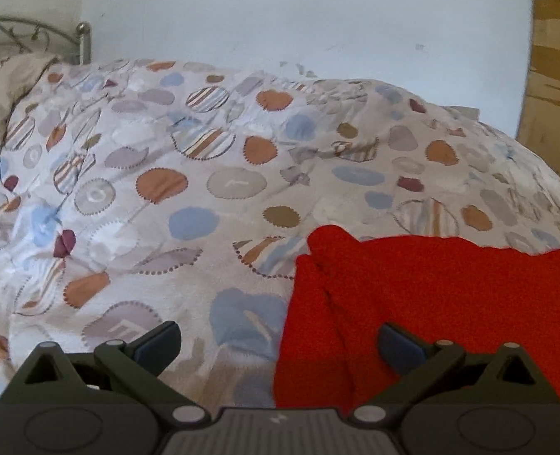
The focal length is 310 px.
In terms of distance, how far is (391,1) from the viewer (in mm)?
1001

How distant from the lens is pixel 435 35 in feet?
3.407

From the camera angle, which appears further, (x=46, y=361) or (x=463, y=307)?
(x=463, y=307)

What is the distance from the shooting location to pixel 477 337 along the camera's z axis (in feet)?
0.544

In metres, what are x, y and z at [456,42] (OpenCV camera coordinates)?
(0.782, -0.845, 1.029)

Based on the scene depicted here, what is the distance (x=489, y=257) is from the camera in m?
0.238

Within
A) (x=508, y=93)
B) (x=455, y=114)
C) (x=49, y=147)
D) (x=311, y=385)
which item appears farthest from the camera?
(x=508, y=93)

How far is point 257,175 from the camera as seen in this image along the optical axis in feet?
1.203

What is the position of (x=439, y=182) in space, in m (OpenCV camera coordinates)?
(0.216, -0.064, 0.379)

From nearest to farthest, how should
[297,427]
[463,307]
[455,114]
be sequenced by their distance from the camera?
[297,427] < [463,307] < [455,114]

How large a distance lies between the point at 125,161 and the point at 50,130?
0.850 ft

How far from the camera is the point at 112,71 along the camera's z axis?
0.549 meters

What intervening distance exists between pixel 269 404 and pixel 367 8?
4.666ft

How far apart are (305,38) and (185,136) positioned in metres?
1.058

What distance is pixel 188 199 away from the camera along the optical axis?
318mm

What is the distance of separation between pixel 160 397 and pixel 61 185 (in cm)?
36.7

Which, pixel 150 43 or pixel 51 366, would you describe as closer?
pixel 51 366

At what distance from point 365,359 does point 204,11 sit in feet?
4.894

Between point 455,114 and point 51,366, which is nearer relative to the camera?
point 51,366

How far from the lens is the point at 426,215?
319 mm

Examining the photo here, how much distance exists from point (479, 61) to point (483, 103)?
0.206 meters

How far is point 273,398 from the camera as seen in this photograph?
0.151 metres

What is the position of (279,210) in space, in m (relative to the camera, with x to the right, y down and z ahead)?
(-0.001, -0.018, 0.315)
